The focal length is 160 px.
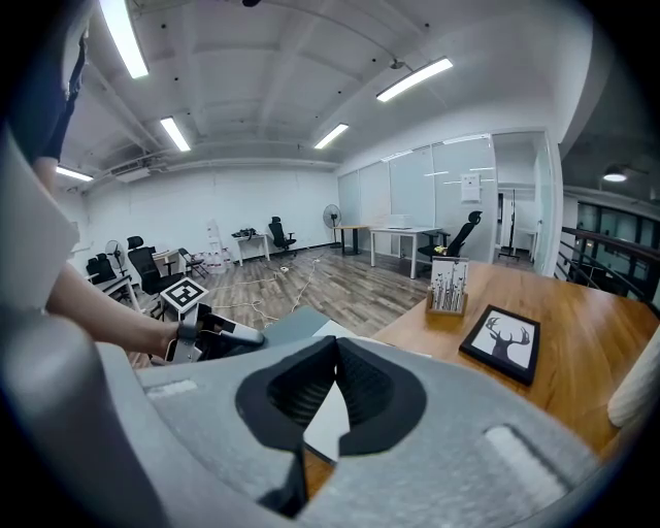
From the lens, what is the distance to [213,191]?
352.6 cm

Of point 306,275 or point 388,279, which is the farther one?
point 306,275

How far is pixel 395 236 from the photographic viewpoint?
3.691 meters

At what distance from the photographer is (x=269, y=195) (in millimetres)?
4311

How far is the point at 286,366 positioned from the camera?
6.3cm

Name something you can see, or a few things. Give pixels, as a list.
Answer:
- white page [328, 421]

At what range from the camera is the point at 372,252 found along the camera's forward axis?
10.292 ft

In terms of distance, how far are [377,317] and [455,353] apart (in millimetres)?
1409

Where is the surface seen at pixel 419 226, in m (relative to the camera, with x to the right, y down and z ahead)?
(1.789, -0.709, 2.974)

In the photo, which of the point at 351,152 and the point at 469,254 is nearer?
the point at 469,254

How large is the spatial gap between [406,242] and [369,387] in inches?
149.95

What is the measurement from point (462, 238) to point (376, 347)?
2.508 meters

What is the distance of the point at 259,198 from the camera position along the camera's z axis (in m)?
4.182

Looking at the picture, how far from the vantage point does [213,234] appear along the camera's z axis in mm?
3606

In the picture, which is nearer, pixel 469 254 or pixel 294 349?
pixel 294 349

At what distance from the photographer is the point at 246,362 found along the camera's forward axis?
0.209 ft

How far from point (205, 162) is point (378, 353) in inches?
208.04

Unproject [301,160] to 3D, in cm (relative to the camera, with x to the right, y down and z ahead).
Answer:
(-99.8, -313.5, 434.0)
